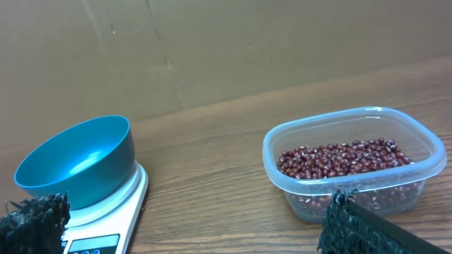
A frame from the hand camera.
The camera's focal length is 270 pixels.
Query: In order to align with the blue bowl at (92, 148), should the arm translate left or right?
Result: Left for the blue bowl at (92, 148).
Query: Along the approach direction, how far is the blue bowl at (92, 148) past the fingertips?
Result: Approx. 0.315m.
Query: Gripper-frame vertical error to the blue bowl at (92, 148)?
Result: The gripper's vertical error to the blue bowl at (92, 148), expressed in its own frame, is 0.177m down.
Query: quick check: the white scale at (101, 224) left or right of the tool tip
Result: The white scale at (101, 224)? left.
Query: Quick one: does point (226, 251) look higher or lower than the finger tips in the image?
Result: In the image, point (226, 251) appears lower than the finger tips.
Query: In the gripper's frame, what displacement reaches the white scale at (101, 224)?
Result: Move the gripper 0.126m left, 0.202m down and 0.176m forward.
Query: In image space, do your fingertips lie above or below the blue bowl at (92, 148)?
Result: The fingertips appear below the blue bowl at (92, 148) in the image.
